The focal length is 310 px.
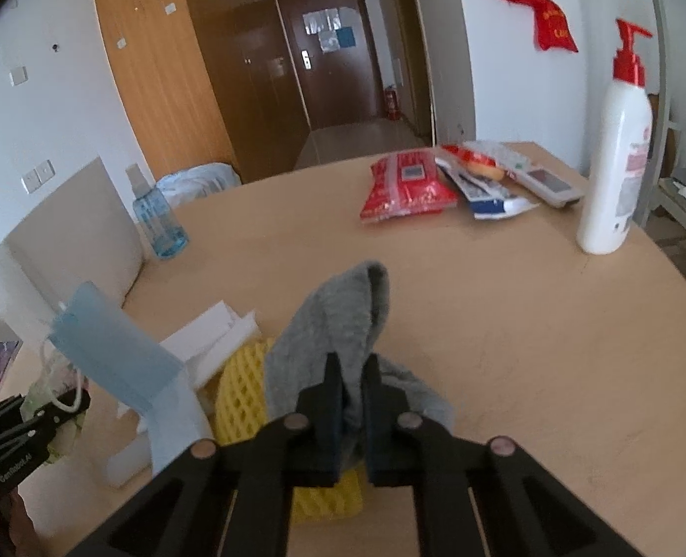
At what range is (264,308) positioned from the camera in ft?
0.755

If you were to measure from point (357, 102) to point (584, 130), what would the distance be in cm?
288.1

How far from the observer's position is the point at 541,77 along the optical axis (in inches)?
39.57

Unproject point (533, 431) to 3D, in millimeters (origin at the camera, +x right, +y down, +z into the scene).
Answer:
(97, 78, 117)

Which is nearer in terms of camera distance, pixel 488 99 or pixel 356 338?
pixel 356 338

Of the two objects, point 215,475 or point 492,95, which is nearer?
point 215,475

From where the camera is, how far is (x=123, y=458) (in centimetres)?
13.7

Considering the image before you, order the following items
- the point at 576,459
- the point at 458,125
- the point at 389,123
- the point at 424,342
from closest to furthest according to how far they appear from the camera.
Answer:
the point at 576,459 → the point at 424,342 → the point at 458,125 → the point at 389,123

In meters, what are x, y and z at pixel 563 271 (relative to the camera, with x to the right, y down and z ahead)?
(0.169, -0.007, 0.188)

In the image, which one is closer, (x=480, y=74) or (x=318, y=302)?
(x=318, y=302)

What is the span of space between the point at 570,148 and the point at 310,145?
255.3 centimetres

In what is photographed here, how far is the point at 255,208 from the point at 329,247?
0.159 metres

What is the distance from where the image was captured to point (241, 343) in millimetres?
179

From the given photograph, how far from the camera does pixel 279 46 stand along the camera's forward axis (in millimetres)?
2493

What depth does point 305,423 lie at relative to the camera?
0.073m

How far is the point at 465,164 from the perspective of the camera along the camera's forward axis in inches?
10.76

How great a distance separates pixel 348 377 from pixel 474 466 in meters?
0.049

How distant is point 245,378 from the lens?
15.2 centimetres

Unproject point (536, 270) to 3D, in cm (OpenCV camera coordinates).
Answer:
(14.6, -0.7, 19.5)

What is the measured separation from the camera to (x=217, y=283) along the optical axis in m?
0.271

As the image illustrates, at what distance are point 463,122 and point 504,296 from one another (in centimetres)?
158.9

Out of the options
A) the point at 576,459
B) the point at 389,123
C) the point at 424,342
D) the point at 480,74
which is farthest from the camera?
the point at 389,123

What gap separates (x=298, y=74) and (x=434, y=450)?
4.042 m
